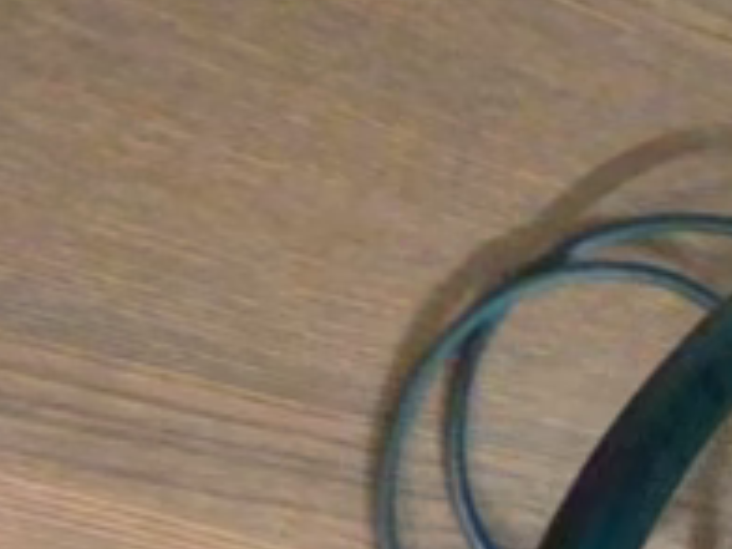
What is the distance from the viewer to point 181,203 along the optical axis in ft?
1.143

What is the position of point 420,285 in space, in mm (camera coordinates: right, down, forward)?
(17, 3, 356)

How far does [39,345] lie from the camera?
343 millimetres

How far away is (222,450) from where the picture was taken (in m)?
0.348

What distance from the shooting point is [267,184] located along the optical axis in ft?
1.153

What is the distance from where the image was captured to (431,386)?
0.355 meters

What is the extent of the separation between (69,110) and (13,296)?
53mm

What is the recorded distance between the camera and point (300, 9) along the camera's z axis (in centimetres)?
35.4

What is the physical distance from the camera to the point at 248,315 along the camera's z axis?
35.0cm

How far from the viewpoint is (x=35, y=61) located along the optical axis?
0.345 meters

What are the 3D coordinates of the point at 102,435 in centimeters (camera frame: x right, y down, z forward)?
(-7.1, 4.5, 34.5)

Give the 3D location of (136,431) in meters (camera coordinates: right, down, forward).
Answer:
(-0.062, 0.044, 0.346)

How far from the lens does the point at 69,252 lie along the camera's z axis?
34.5cm
